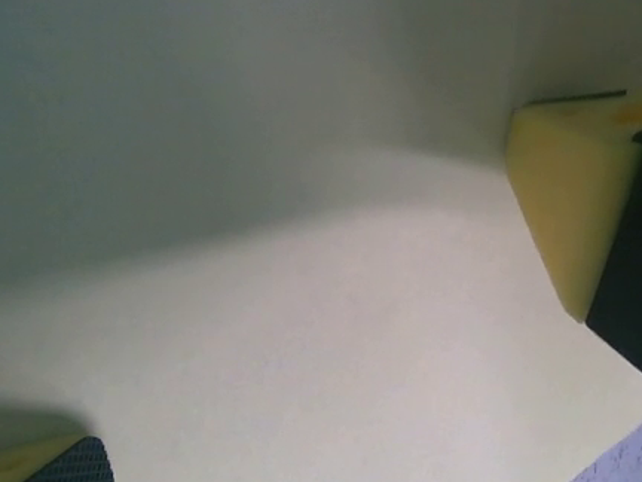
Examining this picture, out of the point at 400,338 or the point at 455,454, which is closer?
the point at 400,338

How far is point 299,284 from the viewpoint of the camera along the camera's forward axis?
0.372ft

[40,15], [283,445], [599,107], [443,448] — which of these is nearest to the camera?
[40,15]

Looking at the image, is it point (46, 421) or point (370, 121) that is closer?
point (46, 421)

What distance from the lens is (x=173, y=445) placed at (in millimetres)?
105

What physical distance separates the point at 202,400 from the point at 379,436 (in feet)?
0.17

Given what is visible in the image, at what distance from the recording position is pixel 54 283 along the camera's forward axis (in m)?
0.09

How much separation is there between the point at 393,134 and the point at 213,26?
43 mm

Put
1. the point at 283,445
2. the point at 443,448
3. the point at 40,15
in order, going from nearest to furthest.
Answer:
the point at 40,15 → the point at 283,445 → the point at 443,448

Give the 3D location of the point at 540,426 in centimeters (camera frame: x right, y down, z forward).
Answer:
(7.6, 6.4, 19.4)

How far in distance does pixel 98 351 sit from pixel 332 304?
0.151 feet

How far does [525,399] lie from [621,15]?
0.12 m

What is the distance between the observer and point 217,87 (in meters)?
0.09

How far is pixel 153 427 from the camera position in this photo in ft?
0.33

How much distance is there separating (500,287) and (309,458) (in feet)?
0.22

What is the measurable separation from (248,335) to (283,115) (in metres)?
0.04

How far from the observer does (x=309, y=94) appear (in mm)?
104

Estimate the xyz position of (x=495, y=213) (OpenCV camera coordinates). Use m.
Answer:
(0.045, -0.007, 0.146)

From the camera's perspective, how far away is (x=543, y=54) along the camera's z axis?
0.14 m

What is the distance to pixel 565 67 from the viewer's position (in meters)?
0.15

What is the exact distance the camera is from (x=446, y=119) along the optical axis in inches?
4.97

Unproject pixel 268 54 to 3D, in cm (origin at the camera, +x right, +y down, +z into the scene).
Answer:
(-0.9, -3.1, 9.7)
